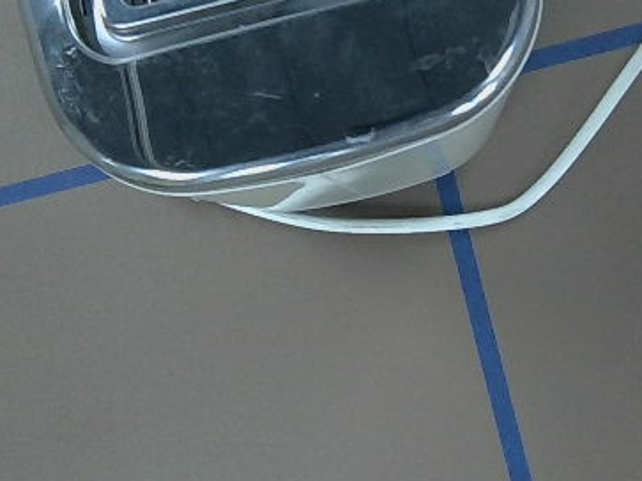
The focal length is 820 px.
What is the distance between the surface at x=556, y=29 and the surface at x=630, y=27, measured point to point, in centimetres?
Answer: 3.6
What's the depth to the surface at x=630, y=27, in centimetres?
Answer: 39.5
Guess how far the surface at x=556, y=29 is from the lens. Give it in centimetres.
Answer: 40.1
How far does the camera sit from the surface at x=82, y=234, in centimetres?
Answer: 44.0
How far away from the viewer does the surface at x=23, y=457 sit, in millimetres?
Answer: 444
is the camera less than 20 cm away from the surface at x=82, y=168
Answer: no
